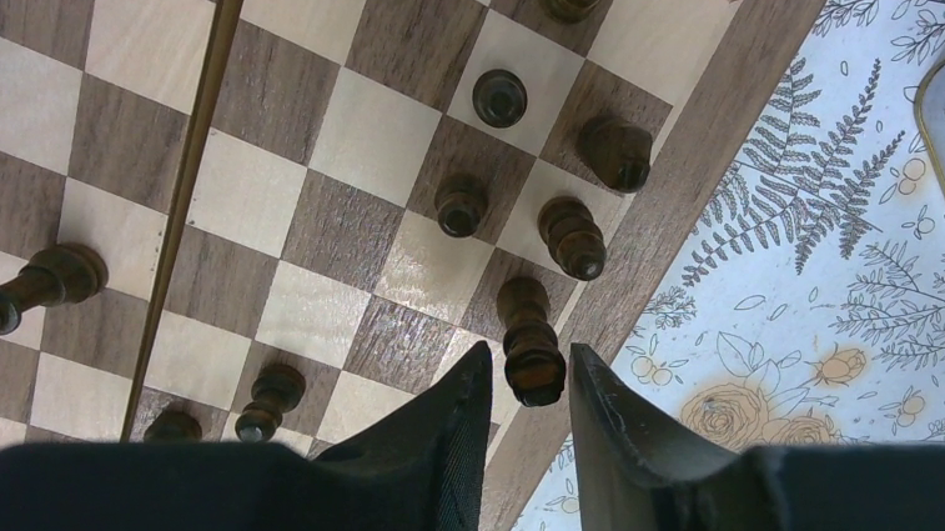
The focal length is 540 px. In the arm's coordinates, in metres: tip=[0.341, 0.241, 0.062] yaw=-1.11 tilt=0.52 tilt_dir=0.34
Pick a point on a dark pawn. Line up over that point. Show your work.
Dark pawn: at (60, 277)
Where the gripper would land: (531, 356)
Error right in the picture ≈ -0.131 m
Error up in the picture ≈ 0.022 m
Picture right, in the arm's axes = (cos(yaw), sin(yaw)) = (cos(-1.11), sin(-1.11)) = (0.445, -0.896)
Picture up, in the arm's axes = (-sin(yaw), cos(yaw)) = (0.896, 0.445)
Move = error right × picture right + error up × picture up = -0.131 × (0.445, -0.896) + 0.022 × (0.896, 0.445) = (-0.039, 0.127) m
Goal = tip + move = (0.341, 0.241) + (-0.039, 0.127) = (0.302, 0.368) m
Distance to move = √((-0.039)² + 0.127²) = 0.133 m
Lined up already (within 0.02 m)? 0.133 ≥ 0.02, so no
